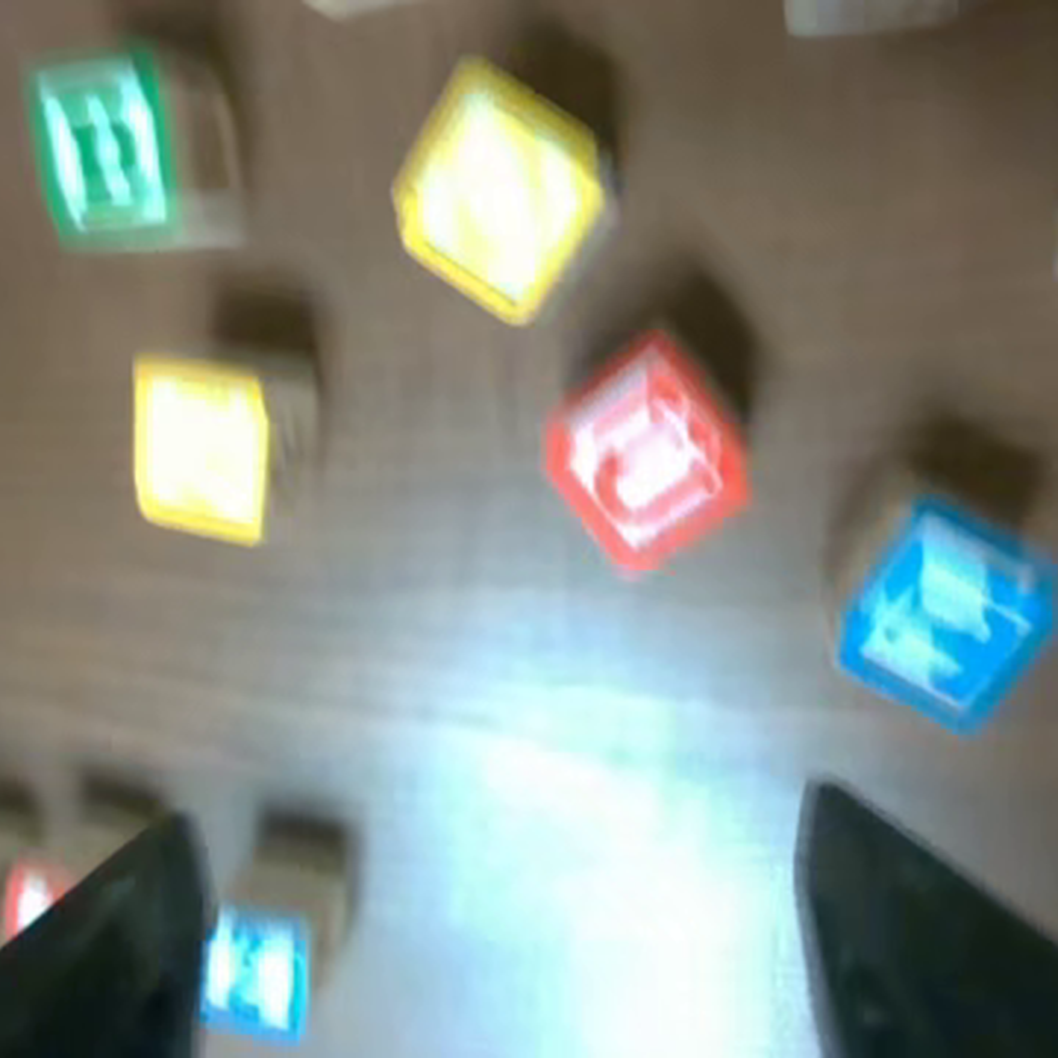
[request] Scanning the image column by column from right to left, which do you reach first, the red-faced block seen at x=648, y=456 or the yellow block seen at x=204, y=427?
[reply] The red-faced block
[request] Imagine looking back at the camera from the far side of the scene. Would the yellow block seen at x=204, y=427 be on your right or left compared to the red-faced block seen at x=648, y=456?
[reply] Right
